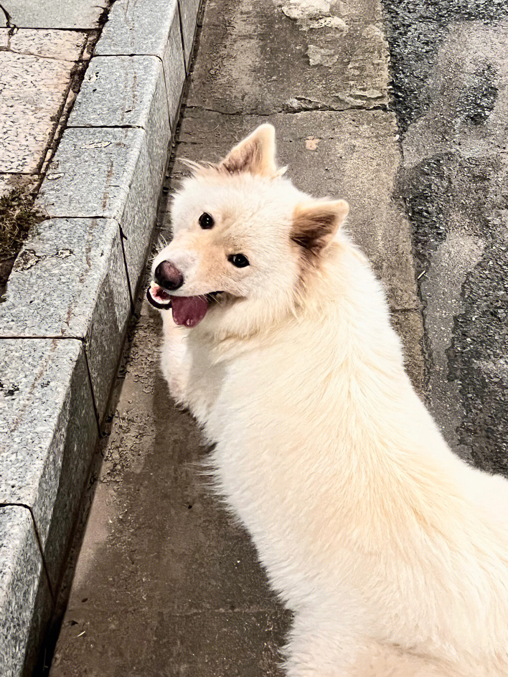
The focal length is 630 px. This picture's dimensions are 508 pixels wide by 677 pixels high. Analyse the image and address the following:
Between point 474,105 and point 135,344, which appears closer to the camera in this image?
point 135,344

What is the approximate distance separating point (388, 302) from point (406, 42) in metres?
2.76

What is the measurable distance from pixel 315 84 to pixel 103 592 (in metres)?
3.82

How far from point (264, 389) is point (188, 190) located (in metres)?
0.86

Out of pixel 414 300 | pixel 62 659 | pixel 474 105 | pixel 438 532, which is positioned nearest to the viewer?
pixel 438 532

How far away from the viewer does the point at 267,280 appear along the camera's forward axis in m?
2.32

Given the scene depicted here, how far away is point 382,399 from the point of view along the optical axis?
2230 mm

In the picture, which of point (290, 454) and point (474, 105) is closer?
point (290, 454)

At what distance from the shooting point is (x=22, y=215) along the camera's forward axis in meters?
2.92

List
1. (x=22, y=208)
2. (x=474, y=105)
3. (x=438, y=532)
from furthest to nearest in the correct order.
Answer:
(x=474, y=105), (x=22, y=208), (x=438, y=532)

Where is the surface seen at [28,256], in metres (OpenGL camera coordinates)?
(-1.00, 0.37, -2.80)

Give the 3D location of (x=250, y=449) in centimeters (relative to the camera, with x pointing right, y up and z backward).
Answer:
(-1, -41, -232)

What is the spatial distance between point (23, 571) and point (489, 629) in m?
1.46

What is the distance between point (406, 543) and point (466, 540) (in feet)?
0.60

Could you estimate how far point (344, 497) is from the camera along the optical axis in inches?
80.4

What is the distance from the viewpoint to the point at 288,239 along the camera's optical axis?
2.29m

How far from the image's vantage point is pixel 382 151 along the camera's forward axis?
4328 millimetres

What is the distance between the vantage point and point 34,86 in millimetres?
3713

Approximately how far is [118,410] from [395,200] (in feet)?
7.33

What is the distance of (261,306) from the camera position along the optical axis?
2361mm

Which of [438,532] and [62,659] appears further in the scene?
[62,659]

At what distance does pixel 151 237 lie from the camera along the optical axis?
12.1 ft

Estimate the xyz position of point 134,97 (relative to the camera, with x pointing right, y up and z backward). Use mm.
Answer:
(-668, 1350, -3525)
